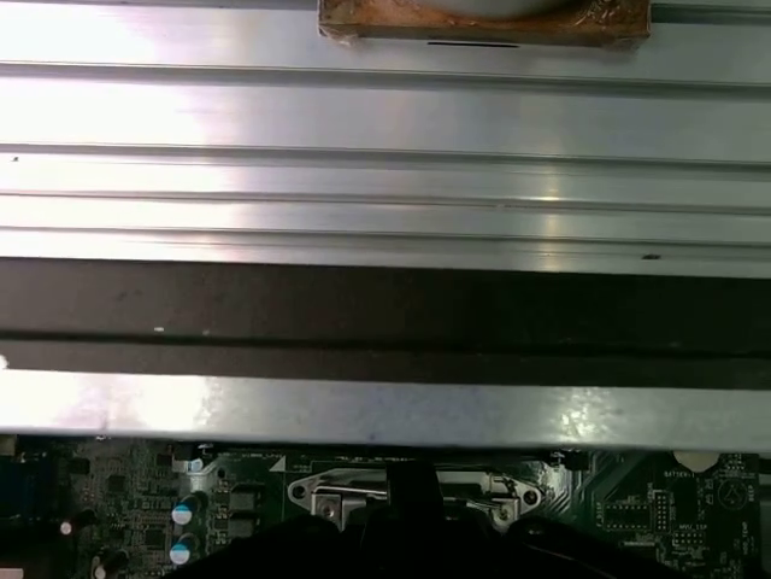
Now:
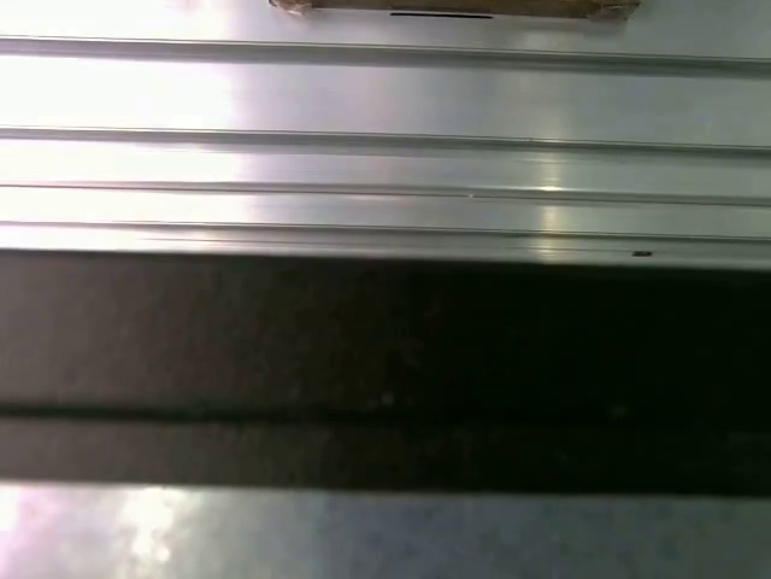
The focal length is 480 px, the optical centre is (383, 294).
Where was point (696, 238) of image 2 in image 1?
[699, 243]
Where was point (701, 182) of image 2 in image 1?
[704, 194]
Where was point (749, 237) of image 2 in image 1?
[746, 242]
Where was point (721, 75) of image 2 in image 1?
[721, 98]
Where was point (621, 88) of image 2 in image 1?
[632, 110]
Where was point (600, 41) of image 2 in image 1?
[614, 68]
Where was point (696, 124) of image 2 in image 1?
[699, 142]
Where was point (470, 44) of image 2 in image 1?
[498, 70]
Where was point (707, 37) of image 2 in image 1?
[709, 65]
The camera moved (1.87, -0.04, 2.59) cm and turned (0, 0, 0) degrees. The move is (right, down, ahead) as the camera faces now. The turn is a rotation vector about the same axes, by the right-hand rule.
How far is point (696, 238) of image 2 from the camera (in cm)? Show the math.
In image 1: (699, 243)
Lens distortion: small
With the camera's turn undone = (699, 243) rotated by (0, 0, 0) degrees = (699, 243)
Parallax in y = 243 - 238 = 5 px, too small to triangulate
Estimated depth ~ 20.8 cm
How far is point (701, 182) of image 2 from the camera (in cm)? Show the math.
In image 1: (704, 194)
Lens distortion: small
With the camera's turn undone = (704, 194) rotated by (0, 0, 0) degrees = (704, 194)
Parallax in y = 194 - 182 = 12 px
Pixels from centre = 194 - 294 = -100 px
Depth = (focal length * move down - pixels from centre * move ahead) / parallax = (480 * (-0.04) - (-100) * 2.59) / 12 = (-19.2 - (-259)) / 12 = 239.8 / 12 = 20.0 cm
